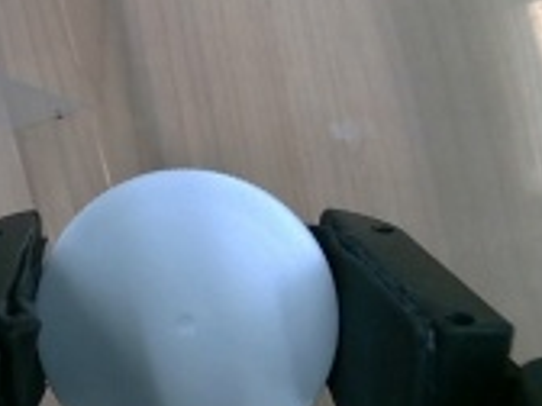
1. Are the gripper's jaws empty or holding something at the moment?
They are holding something between them.
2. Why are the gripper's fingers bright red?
The gripper's fingers are actually black, not red.
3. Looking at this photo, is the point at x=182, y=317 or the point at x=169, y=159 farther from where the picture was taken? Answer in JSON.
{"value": "point at x=169, y=159"}
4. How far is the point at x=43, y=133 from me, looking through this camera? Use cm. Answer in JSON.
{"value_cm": 15.0}
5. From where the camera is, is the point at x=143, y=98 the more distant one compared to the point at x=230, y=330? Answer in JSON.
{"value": true}
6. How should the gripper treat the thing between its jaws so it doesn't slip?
Grip its sides evenly and gently.
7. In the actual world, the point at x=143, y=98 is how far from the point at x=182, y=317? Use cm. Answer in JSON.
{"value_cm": 7.7}
